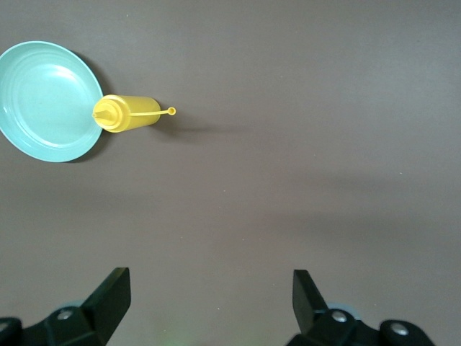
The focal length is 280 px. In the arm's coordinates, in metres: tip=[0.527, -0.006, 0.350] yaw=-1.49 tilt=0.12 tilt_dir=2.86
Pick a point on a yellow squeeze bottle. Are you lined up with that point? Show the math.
Yellow squeeze bottle: pixel (117, 113)
Spot straight below the gripper: (232, 164)
Offset right in the picture ~ -0.140 m
Offset up in the picture ~ 0.092 m
Picture right, in the arm's axes = (cos(yaw), sin(yaw)) = (cos(-1.49), sin(-1.49)) = (0.081, -0.997)
Picture up, in the arm's axes = (-sin(yaw), cos(yaw)) = (0.997, 0.081)
Move = offset right * picture right + offset up * picture up = -0.140 * (0.081, -0.997) + 0.092 * (0.997, 0.081) = (0.080, 0.147) m
New position = tip + move = (0.527, -0.006) + (0.080, 0.147) = (0.607, 0.141) m
Distance to move = sqrt(0.080**2 + 0.147**2) = 0.167 m
Lined up (within 0.02 m)? 0.167 >= 0.02, so no
